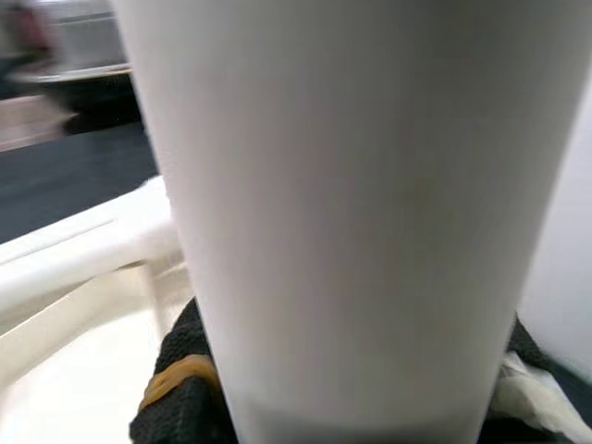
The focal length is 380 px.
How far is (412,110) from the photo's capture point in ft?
0.130

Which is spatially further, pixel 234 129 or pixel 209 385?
pixel 209 385

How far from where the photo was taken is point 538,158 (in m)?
0.047

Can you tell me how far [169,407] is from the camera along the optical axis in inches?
2.50

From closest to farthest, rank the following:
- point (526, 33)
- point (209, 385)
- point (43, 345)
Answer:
point (526, 33) → point (209, 385) → point (43, 345)

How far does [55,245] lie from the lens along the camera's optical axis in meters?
0.309

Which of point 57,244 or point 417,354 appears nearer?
point 417,354

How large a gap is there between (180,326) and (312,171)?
0.160 ft

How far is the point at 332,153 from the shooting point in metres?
0.042

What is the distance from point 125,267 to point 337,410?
299mm

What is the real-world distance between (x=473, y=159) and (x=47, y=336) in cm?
33.2

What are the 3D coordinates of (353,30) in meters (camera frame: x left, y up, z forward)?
(-0.006, 0.019, 0.037)

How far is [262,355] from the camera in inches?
2.30

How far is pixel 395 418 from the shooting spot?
61 millimetres

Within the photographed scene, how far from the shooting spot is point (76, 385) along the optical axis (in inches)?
10.02

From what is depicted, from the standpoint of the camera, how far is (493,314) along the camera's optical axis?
0.057 meters

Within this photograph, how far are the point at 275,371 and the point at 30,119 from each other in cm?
102.0

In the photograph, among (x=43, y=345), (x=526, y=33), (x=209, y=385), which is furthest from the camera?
(x=43, y=345)

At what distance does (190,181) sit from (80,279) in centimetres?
31.1

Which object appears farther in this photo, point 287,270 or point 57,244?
point 57,244

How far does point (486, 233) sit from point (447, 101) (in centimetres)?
1.9

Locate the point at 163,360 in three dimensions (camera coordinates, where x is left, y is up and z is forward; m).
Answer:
(0.025, -0.027, 0.070)

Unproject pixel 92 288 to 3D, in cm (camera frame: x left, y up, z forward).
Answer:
(16.9, -5.8, 30.8)
